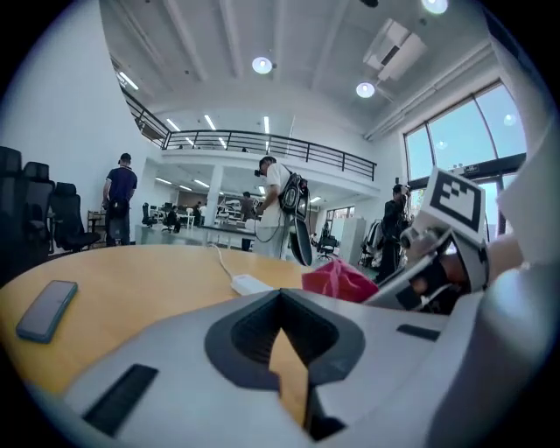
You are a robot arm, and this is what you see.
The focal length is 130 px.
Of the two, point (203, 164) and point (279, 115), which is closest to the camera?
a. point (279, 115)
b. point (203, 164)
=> b. point (203, 164)
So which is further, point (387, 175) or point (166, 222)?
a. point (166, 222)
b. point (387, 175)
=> a. point (166, 222)
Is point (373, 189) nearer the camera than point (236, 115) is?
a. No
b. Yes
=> b. Yes
